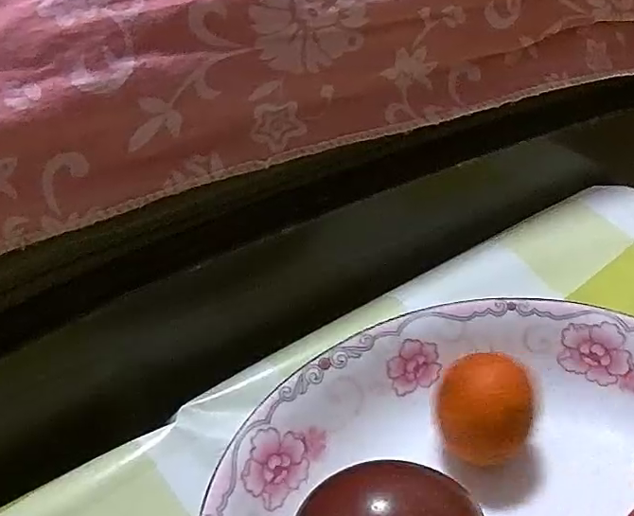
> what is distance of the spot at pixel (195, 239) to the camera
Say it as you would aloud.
two hundred thirty-nine millimetres
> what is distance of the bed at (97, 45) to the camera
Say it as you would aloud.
two hundred three millimetres
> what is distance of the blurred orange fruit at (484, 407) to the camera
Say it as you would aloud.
one hundred ninety millimetres
